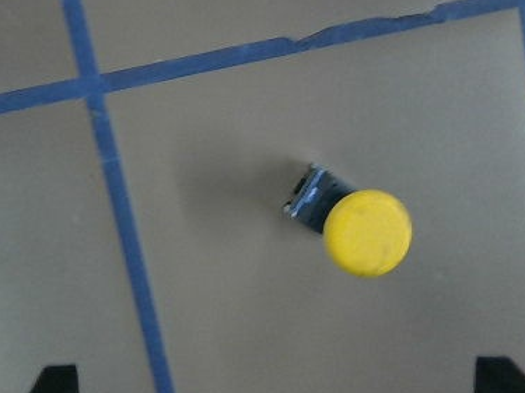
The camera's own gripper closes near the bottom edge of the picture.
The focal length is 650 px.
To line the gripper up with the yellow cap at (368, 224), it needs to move 5.0 cm to the right.
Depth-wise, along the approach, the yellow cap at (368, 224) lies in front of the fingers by 12.0 cm.
